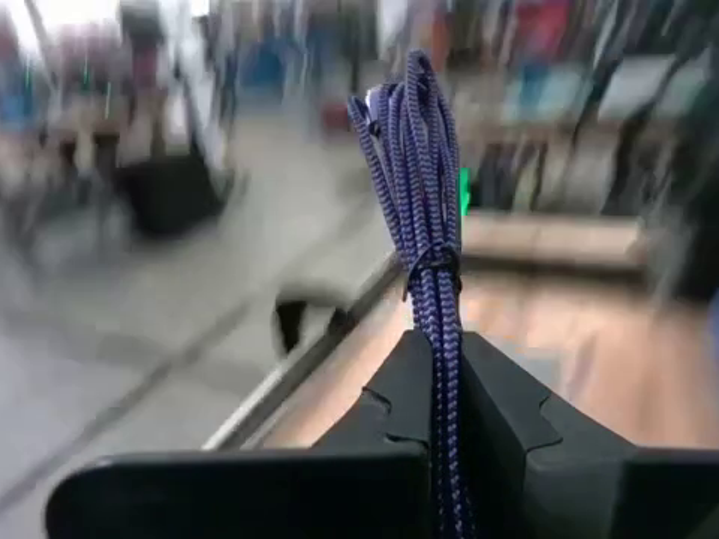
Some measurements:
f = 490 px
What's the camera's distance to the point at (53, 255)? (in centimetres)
Around 315.8 centimetres.

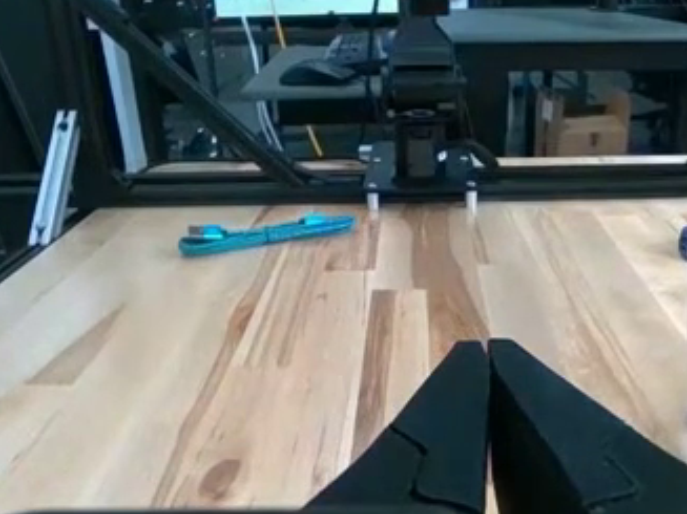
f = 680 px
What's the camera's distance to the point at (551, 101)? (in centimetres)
Around 310.7 centimetres.

